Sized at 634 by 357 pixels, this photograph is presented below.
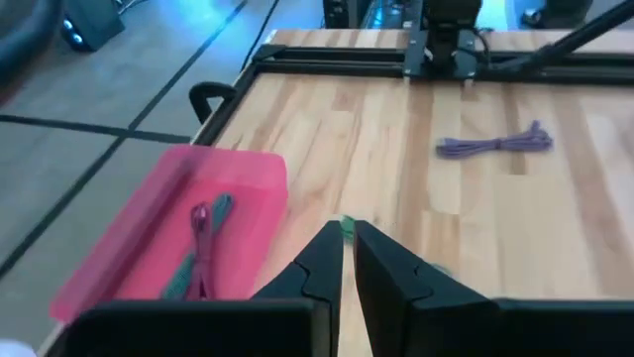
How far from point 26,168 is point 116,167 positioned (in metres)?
0.669

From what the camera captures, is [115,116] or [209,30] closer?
[115,116]

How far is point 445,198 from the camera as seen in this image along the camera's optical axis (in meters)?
0.427

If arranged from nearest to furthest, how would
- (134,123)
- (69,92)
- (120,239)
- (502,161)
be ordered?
(120,239) → (502,161) → (134,123) → (69,92)

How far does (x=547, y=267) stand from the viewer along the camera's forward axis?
0.353m

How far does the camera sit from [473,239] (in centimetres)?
38.5

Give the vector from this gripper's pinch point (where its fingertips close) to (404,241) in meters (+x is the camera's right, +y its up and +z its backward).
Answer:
(0.095, -0.054, -0.287)

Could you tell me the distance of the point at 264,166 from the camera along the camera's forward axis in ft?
1.455

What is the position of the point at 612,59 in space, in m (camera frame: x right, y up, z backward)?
(0.490, 0.205, -0.531)

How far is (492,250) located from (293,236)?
0.792 feet

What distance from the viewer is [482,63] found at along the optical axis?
0.563 meters

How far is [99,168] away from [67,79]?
1371 mm

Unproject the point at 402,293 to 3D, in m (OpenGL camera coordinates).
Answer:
(0.016, -0.021, -0.061)

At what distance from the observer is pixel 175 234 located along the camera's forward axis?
44.5cm

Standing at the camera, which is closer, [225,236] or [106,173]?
[225,236]

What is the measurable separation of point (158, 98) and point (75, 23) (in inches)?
51.37

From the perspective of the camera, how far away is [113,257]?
400mm

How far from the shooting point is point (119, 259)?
1.335ft

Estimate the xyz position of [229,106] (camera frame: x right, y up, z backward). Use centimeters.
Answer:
(-16.9, 14.2, -60.5)

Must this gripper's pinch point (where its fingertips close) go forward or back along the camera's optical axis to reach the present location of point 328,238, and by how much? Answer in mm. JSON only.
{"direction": "back", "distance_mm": 20}

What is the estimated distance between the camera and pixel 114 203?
1.722 m

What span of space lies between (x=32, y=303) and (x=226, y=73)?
1776 millimetres

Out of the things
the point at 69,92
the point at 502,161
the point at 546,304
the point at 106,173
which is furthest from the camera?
the point at 69,92

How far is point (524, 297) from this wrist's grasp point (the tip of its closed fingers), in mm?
324

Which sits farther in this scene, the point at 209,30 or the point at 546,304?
the point at 209,30

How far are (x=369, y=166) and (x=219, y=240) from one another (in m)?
0.238

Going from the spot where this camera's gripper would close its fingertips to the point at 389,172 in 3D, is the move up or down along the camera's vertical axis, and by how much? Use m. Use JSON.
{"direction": "up", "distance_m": 0.033}
